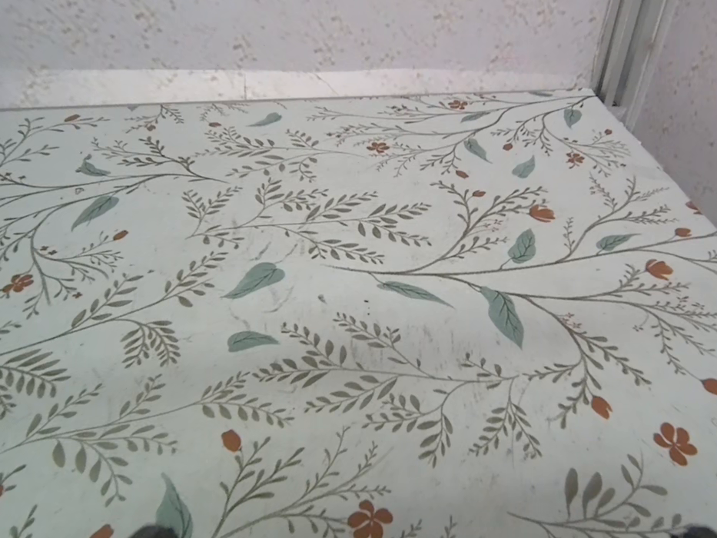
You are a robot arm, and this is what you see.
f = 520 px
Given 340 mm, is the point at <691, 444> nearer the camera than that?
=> yes
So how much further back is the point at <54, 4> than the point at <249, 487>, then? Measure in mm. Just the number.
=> 230
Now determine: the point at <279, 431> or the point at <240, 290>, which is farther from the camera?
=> point at <240, 290>
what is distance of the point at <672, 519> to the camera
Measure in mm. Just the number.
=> 178
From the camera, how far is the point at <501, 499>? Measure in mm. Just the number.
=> 189
